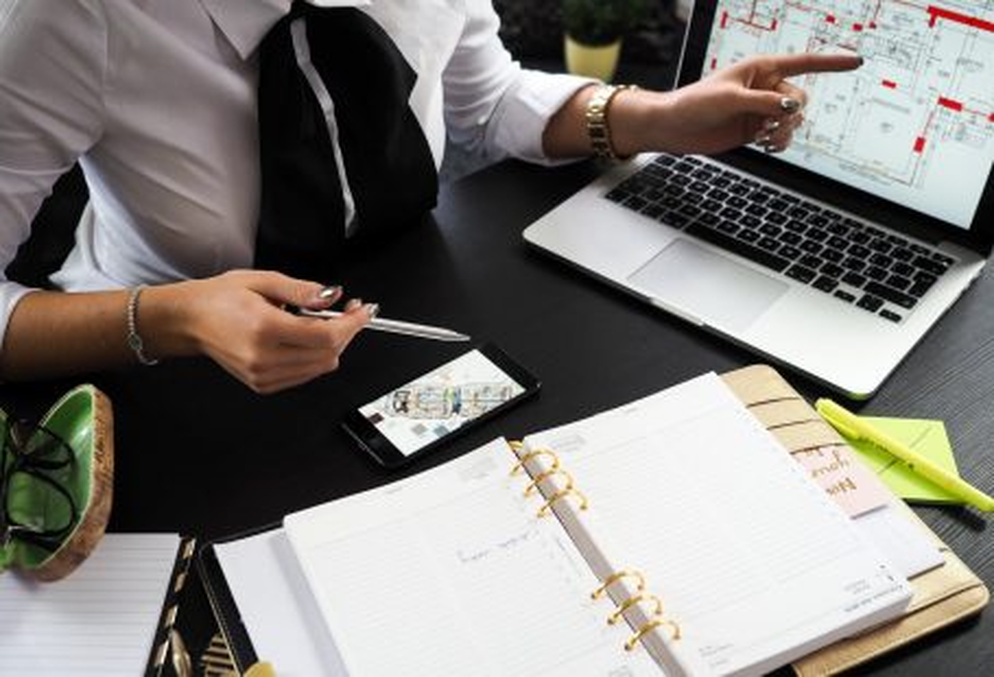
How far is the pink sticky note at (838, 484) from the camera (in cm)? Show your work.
Opposite edges: (818, 447), (876, 510)
True size across the view ≈ 6.6 cm
Size in pixels = √((876 - 818)² + (510 - 447)²) = 86 px
Focal length ≈ 1000 px
Depth = focal length · true size / size in pixels = 1000 · 6.6 / 86 = 76.7 cm
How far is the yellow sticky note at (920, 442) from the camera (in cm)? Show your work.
Opposite edges: (851, 445), (951, 445)
True size across the view ≈ 8.0 cm
Size in pixels = 951 - 851 = 100 px
Depth = focal length · true size / size in pixels = 1000 · 8.0 / 100 = 80.0 cm
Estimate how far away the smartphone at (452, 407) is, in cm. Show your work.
Opposite edges: (358, 447), (519, 366)
True size across the view ≈ 15.1 cm
Size in pixels = √((519 - 358)² + (447 - 366)²) = 180 px
Depth = focal length · true size / size in pixels = 1000 · 15.1 / 180 = 83.9 cm
